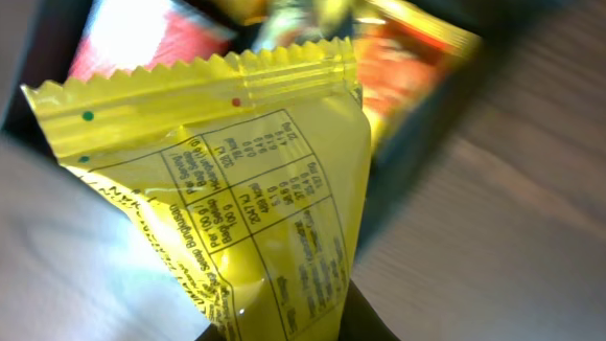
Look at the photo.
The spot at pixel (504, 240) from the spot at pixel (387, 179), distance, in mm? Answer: 92 millimeters
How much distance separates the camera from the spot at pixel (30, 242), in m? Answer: 0.292 meters
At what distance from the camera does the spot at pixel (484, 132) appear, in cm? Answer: 22.2 centimeters
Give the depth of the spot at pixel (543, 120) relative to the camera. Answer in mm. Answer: 216 millimeters
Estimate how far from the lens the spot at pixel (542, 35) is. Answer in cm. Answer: 20.3 centimeters
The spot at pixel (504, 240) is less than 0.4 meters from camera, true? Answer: Yes
